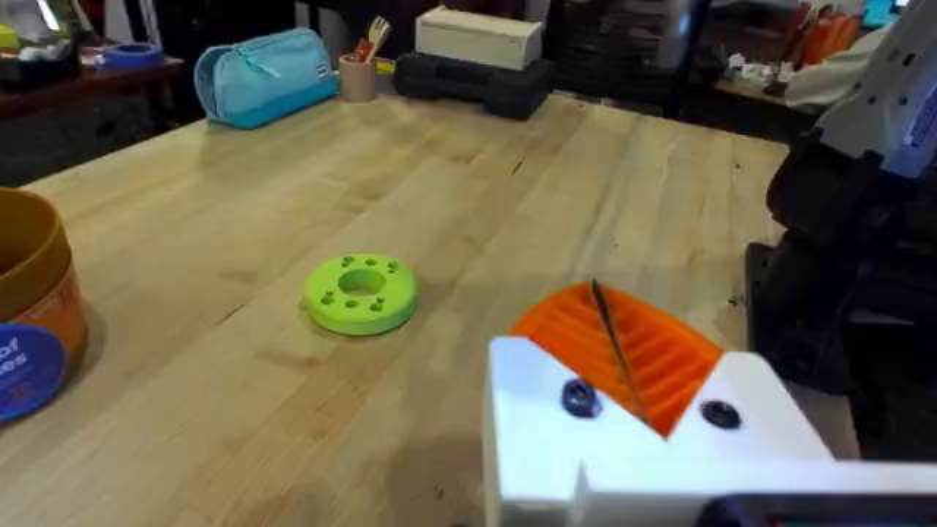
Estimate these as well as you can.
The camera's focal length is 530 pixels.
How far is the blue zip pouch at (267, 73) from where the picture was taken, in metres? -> 0.731
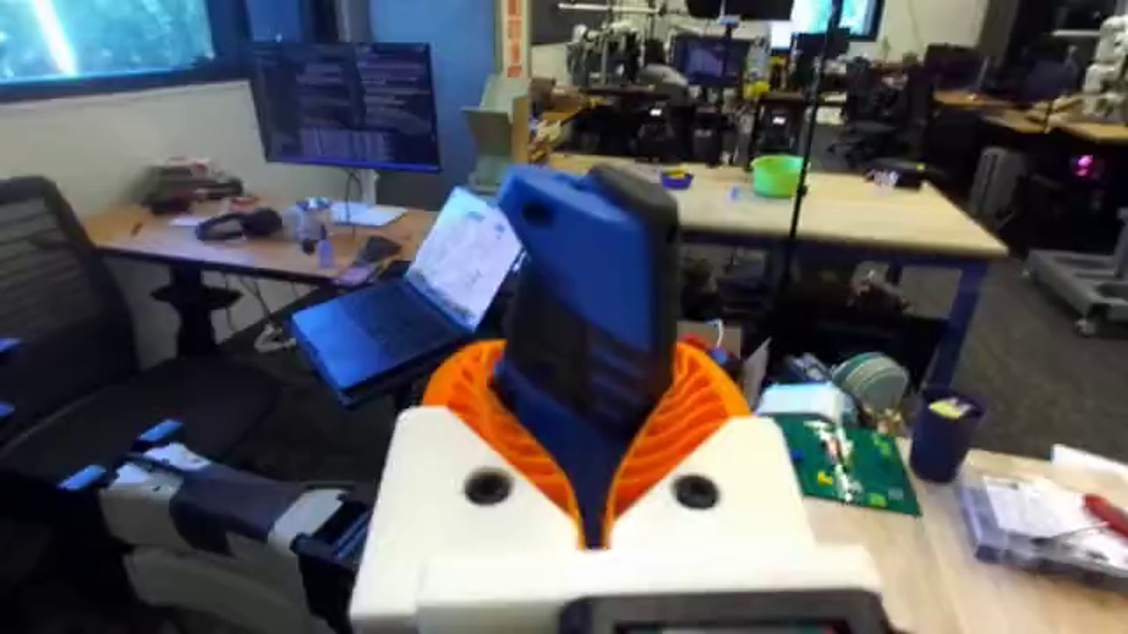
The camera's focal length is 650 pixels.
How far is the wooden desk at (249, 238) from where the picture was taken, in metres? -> 1.899
